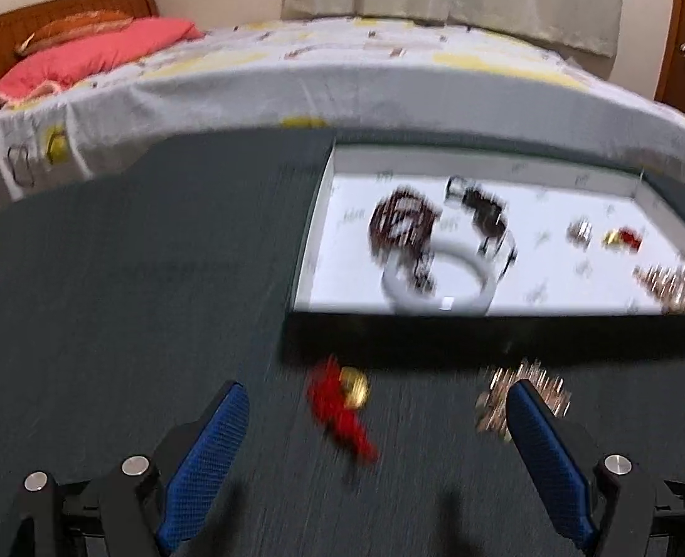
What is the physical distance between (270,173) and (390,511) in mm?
309

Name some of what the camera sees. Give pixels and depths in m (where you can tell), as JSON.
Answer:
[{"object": "dark green tray", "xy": [504, 334], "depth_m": 0.174}, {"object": "gold charm", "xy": [341, 408], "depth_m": 0.161}, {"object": "white bangle", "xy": [438, 286]}, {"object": "gold chain", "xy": [667, 286]}]

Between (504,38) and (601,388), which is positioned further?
(504,38)

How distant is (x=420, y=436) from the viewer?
6.25 inches

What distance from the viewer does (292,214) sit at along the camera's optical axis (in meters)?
0.30

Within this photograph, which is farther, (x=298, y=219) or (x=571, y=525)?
(x=298, y=219)

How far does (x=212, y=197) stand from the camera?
32.6 centimetres

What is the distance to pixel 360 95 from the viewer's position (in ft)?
1.70

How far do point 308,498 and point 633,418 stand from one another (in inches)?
6.57

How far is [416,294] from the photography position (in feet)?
0.72

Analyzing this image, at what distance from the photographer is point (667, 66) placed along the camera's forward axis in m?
1.31

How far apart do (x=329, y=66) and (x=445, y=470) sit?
1.786 feet

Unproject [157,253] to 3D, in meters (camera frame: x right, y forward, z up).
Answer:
(-0.138, 0.266, 0.019)

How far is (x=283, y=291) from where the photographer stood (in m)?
0.23

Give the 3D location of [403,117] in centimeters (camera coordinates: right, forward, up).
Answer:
(8.4, 51.9, 23.2)

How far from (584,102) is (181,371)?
0.60 meters

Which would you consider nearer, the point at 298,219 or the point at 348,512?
the point at 348,512

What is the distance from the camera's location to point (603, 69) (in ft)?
4.82
